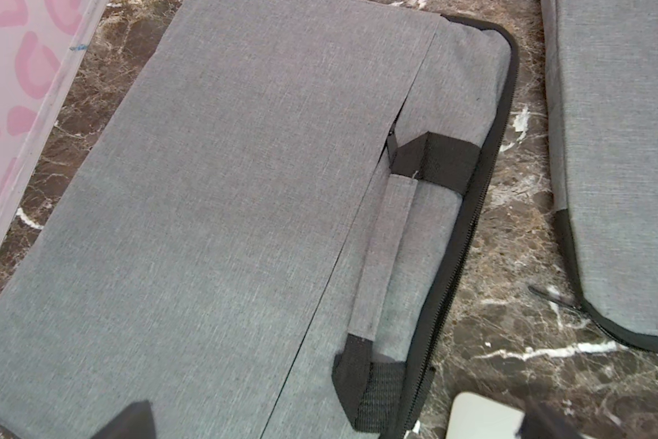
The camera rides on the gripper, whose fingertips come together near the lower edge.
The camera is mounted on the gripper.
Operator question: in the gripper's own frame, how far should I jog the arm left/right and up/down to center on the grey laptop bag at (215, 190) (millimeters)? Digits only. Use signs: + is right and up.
(-88, -29)
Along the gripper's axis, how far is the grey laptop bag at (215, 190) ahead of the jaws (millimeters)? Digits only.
193
